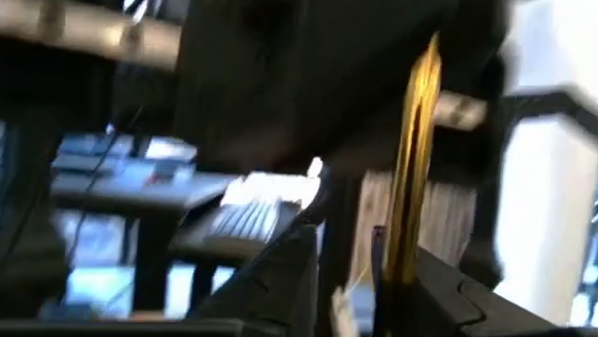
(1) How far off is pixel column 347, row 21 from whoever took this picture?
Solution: 8.0 cm
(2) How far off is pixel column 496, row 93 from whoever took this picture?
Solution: 16.7 cm
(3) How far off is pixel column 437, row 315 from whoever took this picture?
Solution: 6.3 cm
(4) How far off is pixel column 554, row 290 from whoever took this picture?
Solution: 281.3 cm
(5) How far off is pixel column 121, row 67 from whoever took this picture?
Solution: 12.6 cm
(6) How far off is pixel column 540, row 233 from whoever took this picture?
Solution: 285.5 cm
